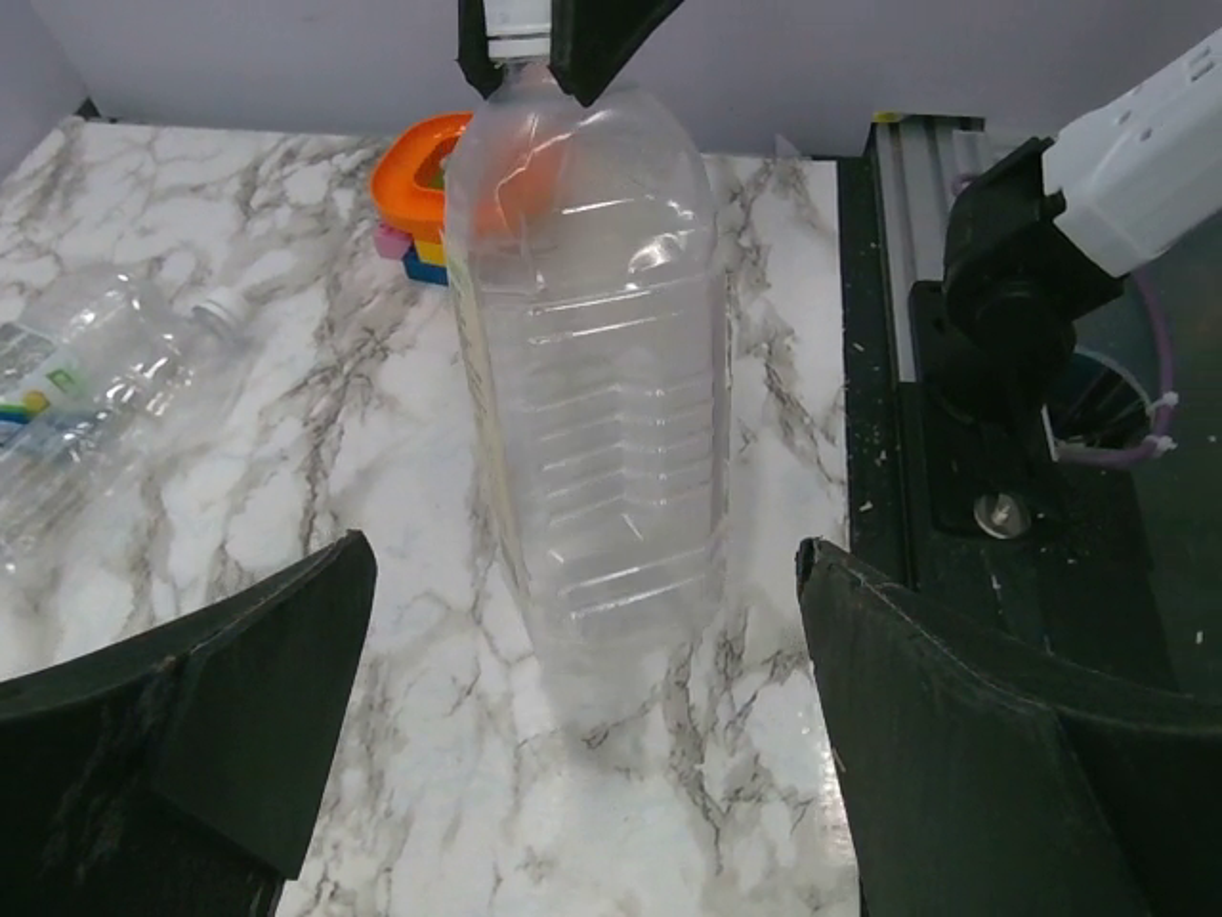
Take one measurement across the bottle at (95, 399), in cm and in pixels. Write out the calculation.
Real span ≈ 11.1 cm
Opposite edges: (26, 309), (143, 461)
Apparent span = √((143 − 26)² + (461 − 309)²) = 192 px
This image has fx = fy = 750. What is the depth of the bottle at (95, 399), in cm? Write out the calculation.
Distance from the camera = focal length × real span ÷ apparent span = 750 × 11.1 ÷ 192 = 43.4 cm
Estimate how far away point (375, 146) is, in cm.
64.8
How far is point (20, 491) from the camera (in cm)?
44.3
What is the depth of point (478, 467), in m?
0.454
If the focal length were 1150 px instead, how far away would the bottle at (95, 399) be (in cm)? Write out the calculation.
Distance from the camera = focal length × real span ÷ apparent span = 1150 × 11.1 ÷ 192 = 66.5 cm
